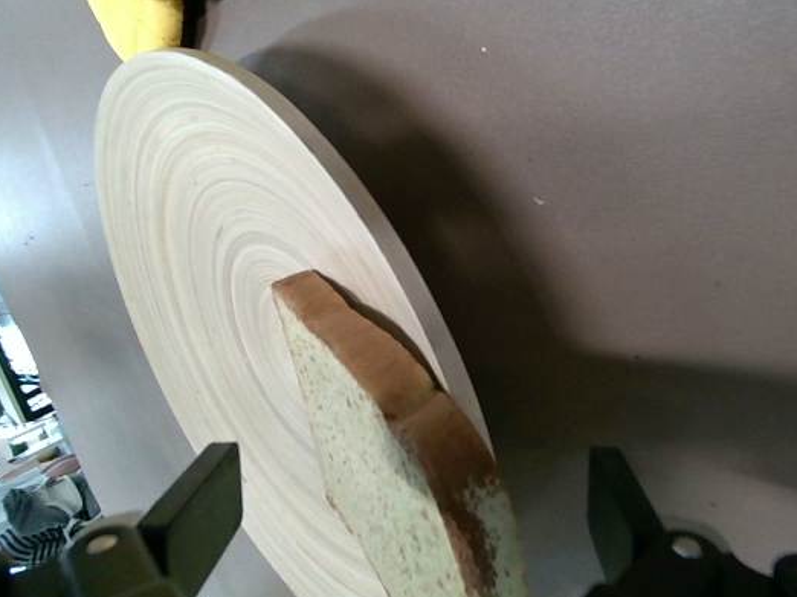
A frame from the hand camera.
* **the round light-wood plate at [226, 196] left-right offset from the gripper axis:** 9.5 cm left
* **distance from fingertips to the bread:** 1.0 cm
* **fingertip advance needed to reach the round light-wood plate:** 11.7 cm
* **gripper line to the round light-wood plate, vertical (wrist cam):** 6.9 cm up
